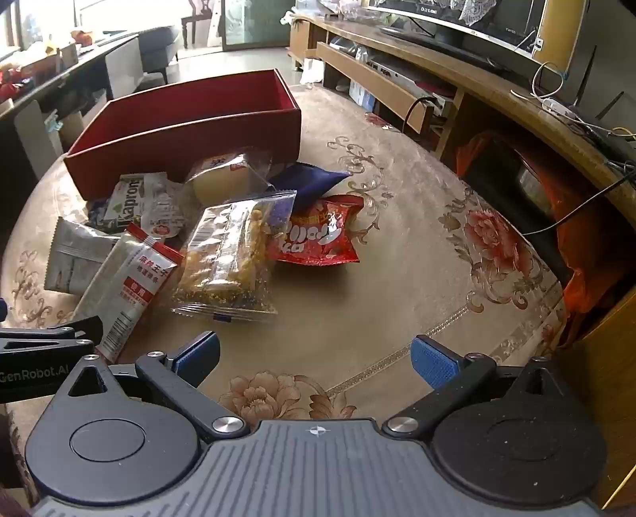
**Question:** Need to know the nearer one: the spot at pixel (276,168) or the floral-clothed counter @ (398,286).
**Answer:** the floral-clothed counter @ (398,286)

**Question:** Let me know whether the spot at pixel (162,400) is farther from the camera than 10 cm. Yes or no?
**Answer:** no

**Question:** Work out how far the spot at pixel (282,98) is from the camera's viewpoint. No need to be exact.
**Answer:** 35 cm

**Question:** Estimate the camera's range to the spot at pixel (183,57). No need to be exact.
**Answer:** 201 cm

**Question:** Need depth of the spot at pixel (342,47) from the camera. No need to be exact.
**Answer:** 73 cm

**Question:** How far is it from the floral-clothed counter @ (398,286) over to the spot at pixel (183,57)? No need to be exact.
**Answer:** 293 cm

